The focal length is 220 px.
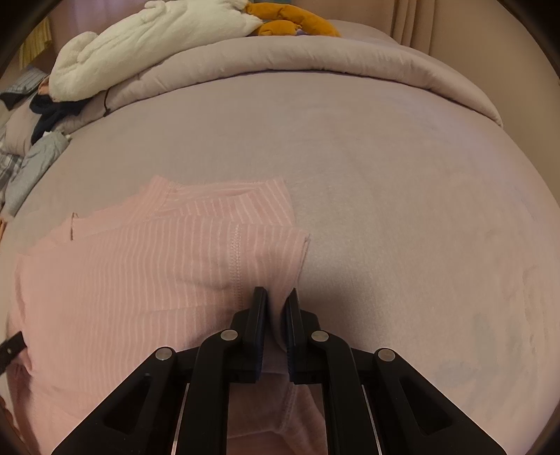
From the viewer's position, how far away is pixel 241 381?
61 millimetres

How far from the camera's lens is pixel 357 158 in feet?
0.581

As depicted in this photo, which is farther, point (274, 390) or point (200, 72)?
point (200, 72)

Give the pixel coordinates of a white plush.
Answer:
[147,42]

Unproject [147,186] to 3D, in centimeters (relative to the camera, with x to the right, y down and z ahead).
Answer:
(-11.5, -4.7, 15.9)

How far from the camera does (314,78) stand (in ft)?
0.986

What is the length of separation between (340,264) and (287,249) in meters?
0.033

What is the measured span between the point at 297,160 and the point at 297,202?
48 mm

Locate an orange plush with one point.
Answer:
(290,21)

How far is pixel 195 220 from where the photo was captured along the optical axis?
0.128 m

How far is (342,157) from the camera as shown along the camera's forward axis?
17.7 cm

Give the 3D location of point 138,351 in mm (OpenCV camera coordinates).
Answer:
(-77, 60, 88)

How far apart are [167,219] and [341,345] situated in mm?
126

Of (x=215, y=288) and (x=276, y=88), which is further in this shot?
(x=276, y=88)

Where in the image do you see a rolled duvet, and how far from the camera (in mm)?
(314,60), 298 mm

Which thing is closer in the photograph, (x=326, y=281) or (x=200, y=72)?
(x=326, y=281)

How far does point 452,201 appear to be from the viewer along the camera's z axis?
0.151m

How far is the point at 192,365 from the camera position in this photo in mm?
61

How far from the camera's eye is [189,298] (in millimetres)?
105

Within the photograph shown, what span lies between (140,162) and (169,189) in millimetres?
88
